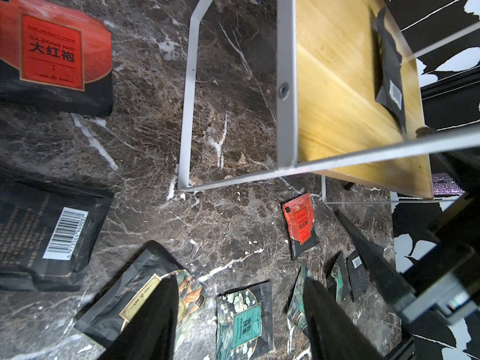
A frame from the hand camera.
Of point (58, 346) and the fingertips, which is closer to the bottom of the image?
Point (58, 346) is nearer the bottom of the image than the fingertips.

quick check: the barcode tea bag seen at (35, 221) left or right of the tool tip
Left, judging by the image.

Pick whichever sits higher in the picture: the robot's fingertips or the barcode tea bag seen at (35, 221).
The barcode tea bag seen at (35, 221) is higher in the picture.

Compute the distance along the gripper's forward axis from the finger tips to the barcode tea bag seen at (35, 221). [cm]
5.3 centimetres ahead.

